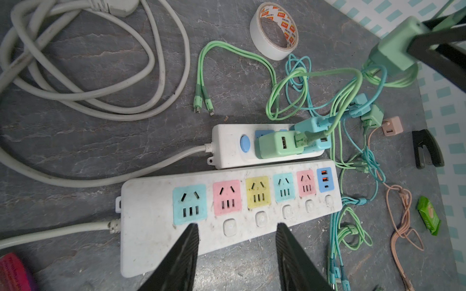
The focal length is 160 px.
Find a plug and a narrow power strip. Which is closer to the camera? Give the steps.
Plug: pixel (392, 127), depth ≈ 39.3 cm
Narrow power strip: pixel (237, 202), depth ≈ 18.8 cm
Depths: 18.8 < 39.3
Answer: narrow power strip
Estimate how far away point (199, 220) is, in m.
0.168
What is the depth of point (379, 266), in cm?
31.7
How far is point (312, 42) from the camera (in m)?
0.350
